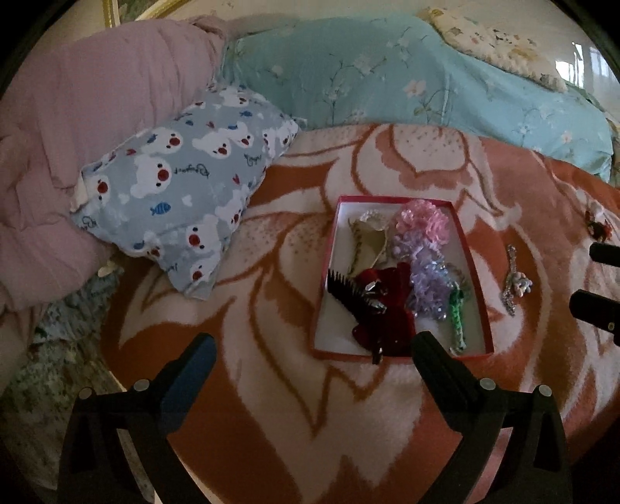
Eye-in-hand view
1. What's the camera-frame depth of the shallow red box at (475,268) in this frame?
about 28.0 cm
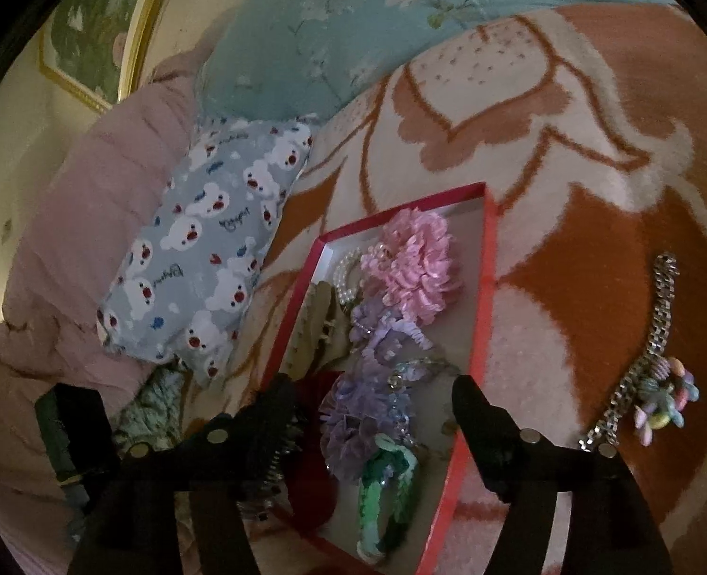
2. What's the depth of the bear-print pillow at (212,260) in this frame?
about 42.2 cm
